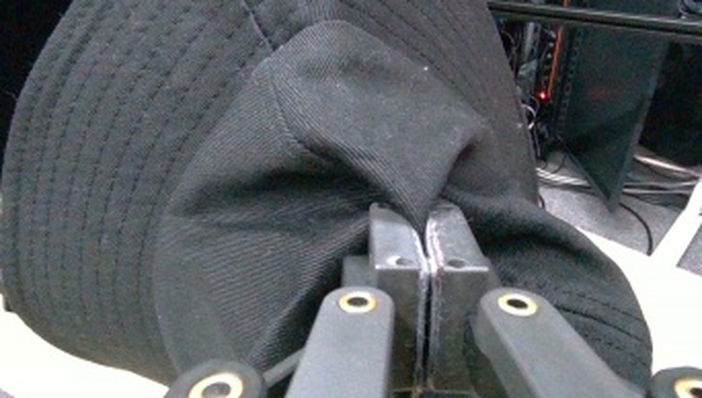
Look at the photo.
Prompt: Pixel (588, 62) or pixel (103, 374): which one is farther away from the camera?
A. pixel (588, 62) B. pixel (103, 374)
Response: A

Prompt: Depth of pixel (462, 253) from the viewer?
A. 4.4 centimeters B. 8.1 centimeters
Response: B

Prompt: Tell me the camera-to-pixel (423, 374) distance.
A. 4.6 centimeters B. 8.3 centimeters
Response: B

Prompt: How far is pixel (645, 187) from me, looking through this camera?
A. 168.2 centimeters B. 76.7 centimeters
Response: A

